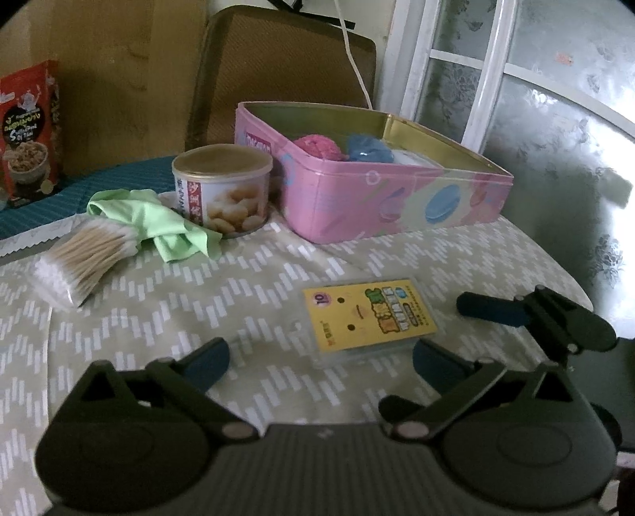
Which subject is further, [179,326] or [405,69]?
[405,69]

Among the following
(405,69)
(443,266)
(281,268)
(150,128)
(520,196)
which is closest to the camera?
(281,268)

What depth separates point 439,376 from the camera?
0.105 metres

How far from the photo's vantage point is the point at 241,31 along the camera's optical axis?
34.1cm

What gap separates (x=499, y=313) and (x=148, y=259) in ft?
0.814

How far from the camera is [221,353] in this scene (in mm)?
119

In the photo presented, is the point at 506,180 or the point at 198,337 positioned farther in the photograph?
the point at 506,180

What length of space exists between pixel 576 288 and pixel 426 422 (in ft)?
1.204

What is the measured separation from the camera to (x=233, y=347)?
0.147 m

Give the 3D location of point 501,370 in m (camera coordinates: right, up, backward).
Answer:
(0.059, -0.033, -0.083)

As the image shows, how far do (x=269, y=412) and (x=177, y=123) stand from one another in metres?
0.463

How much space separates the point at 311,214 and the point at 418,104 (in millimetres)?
529

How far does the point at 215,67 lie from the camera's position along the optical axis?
0.364 metres

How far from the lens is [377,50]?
51.1cm

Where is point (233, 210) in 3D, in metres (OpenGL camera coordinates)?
(-0.067, 0.045, -0.208)

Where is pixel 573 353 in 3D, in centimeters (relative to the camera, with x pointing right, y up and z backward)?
(14.0, -4.6, -11.8)

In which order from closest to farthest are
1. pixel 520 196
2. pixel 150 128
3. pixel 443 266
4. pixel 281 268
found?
pixel 281 268
pixel 443 266
pixel 150 128
pixel 520 196

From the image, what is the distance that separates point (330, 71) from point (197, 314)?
0.502m

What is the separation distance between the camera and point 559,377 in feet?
0.210

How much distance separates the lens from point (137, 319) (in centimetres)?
14.3

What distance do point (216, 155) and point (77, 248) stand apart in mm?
134

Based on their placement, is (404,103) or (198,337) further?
(404,103)

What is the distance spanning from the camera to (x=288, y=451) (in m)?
0.052
